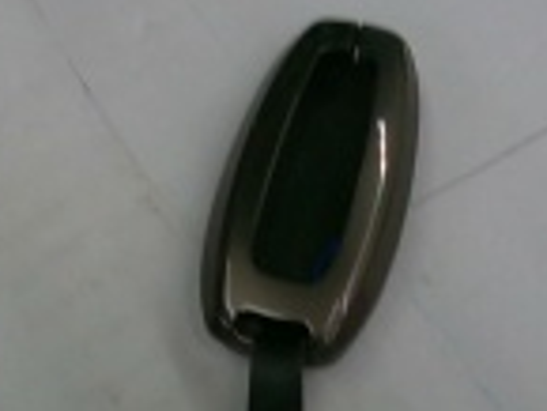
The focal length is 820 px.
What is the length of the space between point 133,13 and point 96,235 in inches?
2.67

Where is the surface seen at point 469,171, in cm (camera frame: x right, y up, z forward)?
(4.7, 0.8, 19.9)

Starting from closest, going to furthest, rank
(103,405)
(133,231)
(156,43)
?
(103,405) → (133,231) → (156,43)

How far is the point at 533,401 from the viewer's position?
0.558ft

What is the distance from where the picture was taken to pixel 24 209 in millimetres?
195

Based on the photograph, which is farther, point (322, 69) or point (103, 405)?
point (322, 69)

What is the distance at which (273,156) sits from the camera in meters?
0.185

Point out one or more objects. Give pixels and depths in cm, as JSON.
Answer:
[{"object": "key fob", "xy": [311, 224], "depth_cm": 17.7}]

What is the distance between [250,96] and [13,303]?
0.255 ft

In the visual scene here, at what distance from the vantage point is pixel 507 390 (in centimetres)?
17.1

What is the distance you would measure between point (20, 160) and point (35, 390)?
6.0cm

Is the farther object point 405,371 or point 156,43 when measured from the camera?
point 156,43

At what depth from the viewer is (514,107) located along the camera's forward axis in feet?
0.686

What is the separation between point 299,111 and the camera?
191 millimetres

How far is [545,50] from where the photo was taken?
0.218 metres

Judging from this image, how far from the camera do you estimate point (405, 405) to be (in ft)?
0.557

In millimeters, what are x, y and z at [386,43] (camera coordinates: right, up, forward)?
(27, 38, 201)

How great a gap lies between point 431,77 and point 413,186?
3.3 centimetres
